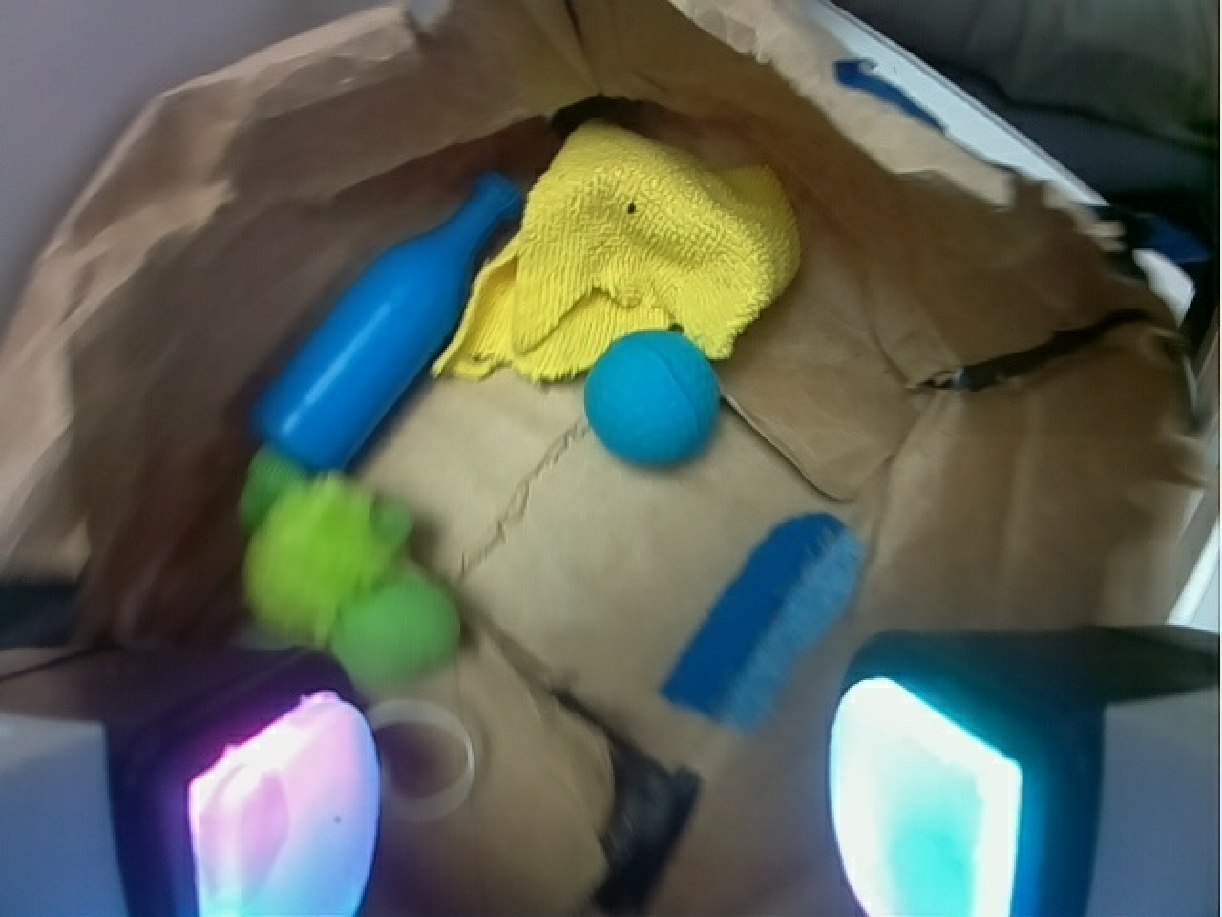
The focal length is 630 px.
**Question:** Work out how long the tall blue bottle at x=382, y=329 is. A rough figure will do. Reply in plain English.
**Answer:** Physically, the tall blue bottle at x=382, y=329 is about 11 cm in length.

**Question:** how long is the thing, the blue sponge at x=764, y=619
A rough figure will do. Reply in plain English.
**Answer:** In real life, the blue sponge at x=764, y=619 is about 7 cm long.

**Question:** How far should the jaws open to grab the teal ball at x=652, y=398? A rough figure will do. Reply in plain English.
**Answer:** The teal ball at x=652, y=398 is approximately 4 cm in width.

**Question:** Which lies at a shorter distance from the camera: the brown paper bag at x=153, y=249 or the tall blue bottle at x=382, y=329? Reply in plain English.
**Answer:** When the brown paper bag at x=153, y=249 and the tall blue bottle at x=382, y=329 are compared by distance to the camera, the closer is the brown paper bag.

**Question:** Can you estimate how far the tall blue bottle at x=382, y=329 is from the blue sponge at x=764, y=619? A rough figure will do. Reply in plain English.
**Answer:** Between the blue sponge at x=764, y=619 and the tall blue bottle at x=382, y=329, the distance is 14 cm.

